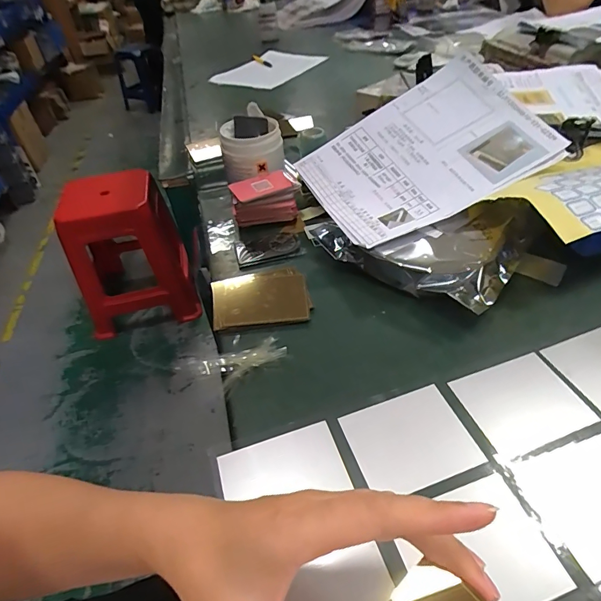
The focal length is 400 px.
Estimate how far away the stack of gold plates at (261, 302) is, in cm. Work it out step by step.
Edges: (212, 304), (309, 294)
Actual span ≈ 11.6 cm
Span in pixels = sqrt((309 - 212)^2 + (304 - 294)^2) = 98 px
Distance from the camera = focal length * actual span / span in pixels = 400 * 11.6 / 98 = 47.3 cm
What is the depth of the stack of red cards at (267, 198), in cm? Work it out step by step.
Edges: (232, 201), (297, 189)
Actual span ≈ 9.8 cm
Span in pixels = sqrt((297 - 232)^2 + (201 - 189)^2) = 66 px
Distance from the camera = focal length * actual span / span in pixels = 400 * 9.8 / 66 = 59.4 cm
